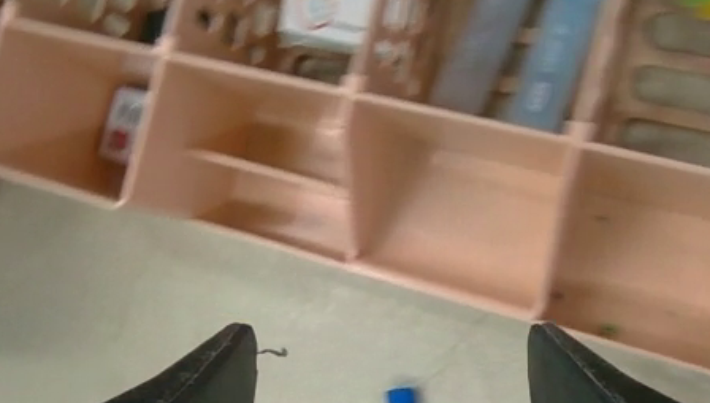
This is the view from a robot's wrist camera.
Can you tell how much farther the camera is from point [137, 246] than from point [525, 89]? 7.5 centimeters
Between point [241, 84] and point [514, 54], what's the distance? 12.3 centimeters
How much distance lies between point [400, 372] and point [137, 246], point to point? 15.8 centimeters
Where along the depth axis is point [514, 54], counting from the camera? 31.5 centimeters
